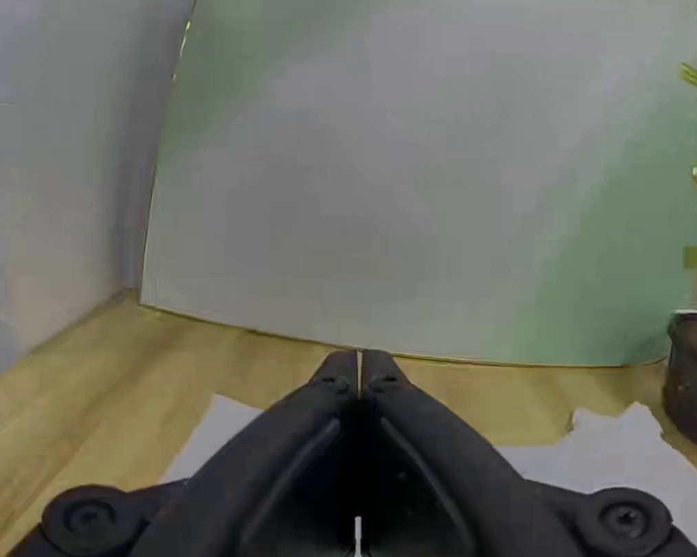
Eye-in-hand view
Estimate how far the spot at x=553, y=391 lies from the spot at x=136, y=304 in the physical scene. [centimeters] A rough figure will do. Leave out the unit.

76

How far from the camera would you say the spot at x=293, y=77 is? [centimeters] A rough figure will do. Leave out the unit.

59

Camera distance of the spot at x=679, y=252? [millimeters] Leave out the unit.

666

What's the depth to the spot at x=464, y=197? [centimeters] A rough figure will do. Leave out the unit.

64

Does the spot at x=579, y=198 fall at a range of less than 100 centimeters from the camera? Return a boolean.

true

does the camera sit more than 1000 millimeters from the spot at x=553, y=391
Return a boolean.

false

